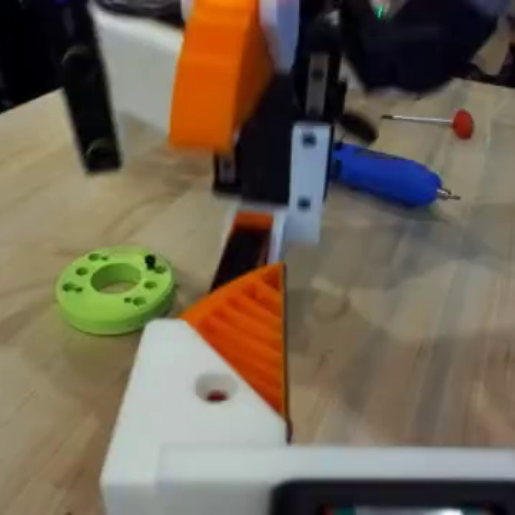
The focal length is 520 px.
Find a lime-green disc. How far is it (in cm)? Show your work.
Pixel: (113, 286)
Endpoints: (55, 290), (173, 290)
Apparent size = 173 − 55 = 118 px
Actual size ≈ 8.8 cm
Depth = focal length × actual size ÷ apparent size = 520 × 8.8 ÷ 118 = 38.8 cm
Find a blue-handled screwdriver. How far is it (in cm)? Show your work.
Pixel: (394, 178)
Endpoints: (387, 200), (400, 158)
Apparent size = √((400 − 387)² + (200 − 158)²) = 44 px
Actual size ≈ 4.5 cm
Depth = focal length × actual size ÷ apparent size = 520 × 4.5 ÷ 44 = 53.2 cm
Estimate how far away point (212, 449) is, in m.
0.11
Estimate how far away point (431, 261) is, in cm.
48.2
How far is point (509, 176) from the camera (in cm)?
62.5
